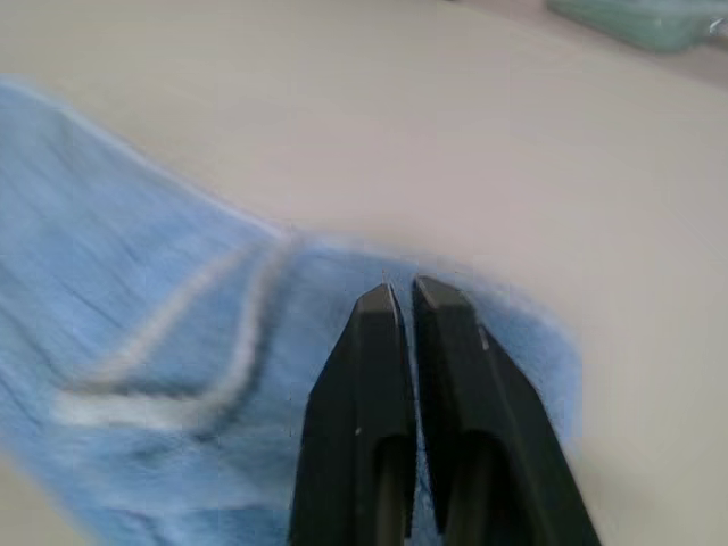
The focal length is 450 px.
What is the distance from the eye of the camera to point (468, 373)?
64 millimetres

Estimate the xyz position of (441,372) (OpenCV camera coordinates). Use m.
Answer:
(0.012, 0.015, 0.067)

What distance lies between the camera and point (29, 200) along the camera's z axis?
17.7cm

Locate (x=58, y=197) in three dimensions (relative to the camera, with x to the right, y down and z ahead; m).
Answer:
(-0.122, -0.031, 0.180)

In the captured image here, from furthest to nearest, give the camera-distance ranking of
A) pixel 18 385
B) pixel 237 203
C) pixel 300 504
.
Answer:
1. pixel 237 203
2. pixel 18 385
3. pixel 300 504

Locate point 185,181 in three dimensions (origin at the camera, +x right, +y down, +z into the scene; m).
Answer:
(-0.076, -0.040, 0.198)

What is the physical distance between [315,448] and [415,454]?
0.047 feet

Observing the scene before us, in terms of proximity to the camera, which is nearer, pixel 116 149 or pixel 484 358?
pixel 484 358

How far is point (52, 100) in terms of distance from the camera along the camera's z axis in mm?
234

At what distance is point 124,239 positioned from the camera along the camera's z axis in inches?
6.56

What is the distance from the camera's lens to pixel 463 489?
0.201 ft

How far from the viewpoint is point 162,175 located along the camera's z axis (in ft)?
0.653

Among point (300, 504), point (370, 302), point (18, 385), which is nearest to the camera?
point (300, 504)

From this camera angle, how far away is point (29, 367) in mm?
131

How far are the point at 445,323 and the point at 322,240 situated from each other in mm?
108

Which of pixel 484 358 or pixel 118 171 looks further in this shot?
pixel 118 171

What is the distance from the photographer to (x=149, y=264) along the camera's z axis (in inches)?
6.23

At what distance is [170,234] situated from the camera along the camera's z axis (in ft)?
0.558

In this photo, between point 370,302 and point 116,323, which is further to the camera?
point 116,323

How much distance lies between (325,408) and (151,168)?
6.95 inches

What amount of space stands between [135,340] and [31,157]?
4.82 inches
